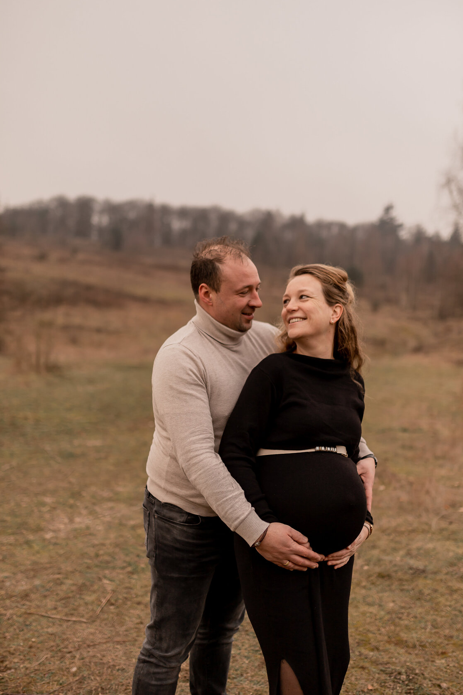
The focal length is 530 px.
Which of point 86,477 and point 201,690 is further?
point 86,477

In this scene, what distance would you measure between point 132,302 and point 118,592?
29.2 metres

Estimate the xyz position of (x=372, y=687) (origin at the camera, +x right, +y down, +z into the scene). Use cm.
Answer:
(74, 177, 274)

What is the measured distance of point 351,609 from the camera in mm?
3568

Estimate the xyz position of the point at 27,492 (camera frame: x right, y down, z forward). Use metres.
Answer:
(-2.15, 1.54, 5.61)

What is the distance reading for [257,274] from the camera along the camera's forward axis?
199 cm

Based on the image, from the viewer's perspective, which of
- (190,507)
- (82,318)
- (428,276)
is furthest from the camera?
(428,276)

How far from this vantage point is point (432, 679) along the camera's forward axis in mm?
2791

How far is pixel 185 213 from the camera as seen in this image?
7709 centimetres

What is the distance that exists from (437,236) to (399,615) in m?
52.6

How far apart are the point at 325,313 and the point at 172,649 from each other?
1.37m

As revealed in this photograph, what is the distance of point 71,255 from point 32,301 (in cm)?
2316

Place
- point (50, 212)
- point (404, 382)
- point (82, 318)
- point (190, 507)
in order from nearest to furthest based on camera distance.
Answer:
1. point (190, 507)
2. point (404, 382)
3. point (82, 318)
4. point (50, 212)

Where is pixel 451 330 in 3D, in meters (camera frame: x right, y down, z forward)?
(11.53, -0.89, 27.76)

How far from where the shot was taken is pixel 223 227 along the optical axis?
71690 mm

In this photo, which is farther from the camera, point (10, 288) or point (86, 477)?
point (10, 288)

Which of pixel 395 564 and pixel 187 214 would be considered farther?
pixel 187 214

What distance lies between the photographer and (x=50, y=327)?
702 inches

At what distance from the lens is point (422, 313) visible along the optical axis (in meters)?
40.1

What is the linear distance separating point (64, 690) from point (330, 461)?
1.98 meters

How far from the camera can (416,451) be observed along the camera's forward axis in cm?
734

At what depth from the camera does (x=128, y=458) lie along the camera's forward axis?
702 cm

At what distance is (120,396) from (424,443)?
20.0 ft
